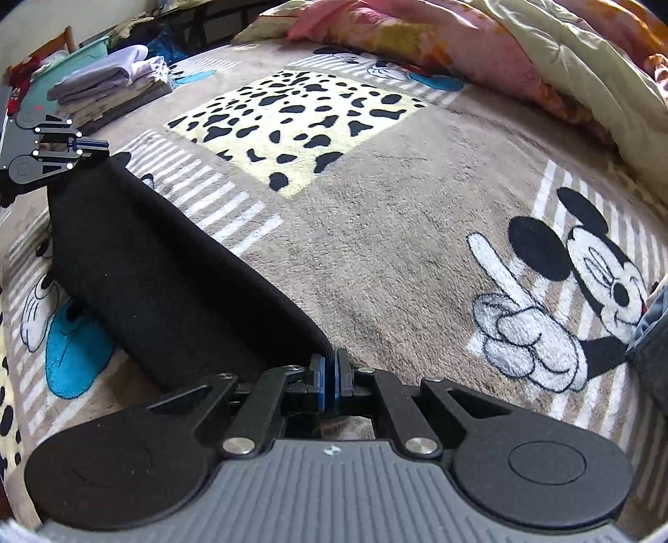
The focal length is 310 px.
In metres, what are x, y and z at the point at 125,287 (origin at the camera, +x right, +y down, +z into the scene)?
(-0.145, 0.004, 0.185)

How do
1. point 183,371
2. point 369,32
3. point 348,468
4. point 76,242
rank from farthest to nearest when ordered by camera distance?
point 369,32
point 76,242
point 183,371
point 348,468

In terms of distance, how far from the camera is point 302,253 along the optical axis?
0.220m

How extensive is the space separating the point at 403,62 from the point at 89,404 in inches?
26.37

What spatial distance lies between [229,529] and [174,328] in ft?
0.478

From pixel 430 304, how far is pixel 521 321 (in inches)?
2.58

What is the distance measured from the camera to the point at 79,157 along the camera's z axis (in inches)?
10.28

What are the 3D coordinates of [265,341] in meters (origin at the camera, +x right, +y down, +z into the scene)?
(-0.034, 0.031, 0.156)

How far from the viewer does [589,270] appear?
0.639ft

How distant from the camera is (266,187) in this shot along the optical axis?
0.869 feet

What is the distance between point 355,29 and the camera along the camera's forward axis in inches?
20.32

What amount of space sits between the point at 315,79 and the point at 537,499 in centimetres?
54.1

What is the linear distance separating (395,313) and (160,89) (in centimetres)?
63.2

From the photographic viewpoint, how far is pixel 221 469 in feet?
0.163

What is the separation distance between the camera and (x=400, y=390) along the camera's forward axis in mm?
83

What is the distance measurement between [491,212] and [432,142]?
113 mm

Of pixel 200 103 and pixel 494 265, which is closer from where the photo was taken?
pixel 494 265

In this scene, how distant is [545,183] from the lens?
0.257 metres

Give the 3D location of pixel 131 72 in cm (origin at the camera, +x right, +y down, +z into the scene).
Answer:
(-37.9, -39.8, 39.5)

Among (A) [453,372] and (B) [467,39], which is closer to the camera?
(A) [453,372]

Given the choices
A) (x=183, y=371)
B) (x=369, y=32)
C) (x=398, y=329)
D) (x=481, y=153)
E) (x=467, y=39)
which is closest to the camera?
(x=183, y=371)

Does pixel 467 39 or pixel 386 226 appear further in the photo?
pixel 467 39

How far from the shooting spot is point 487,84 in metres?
0.396
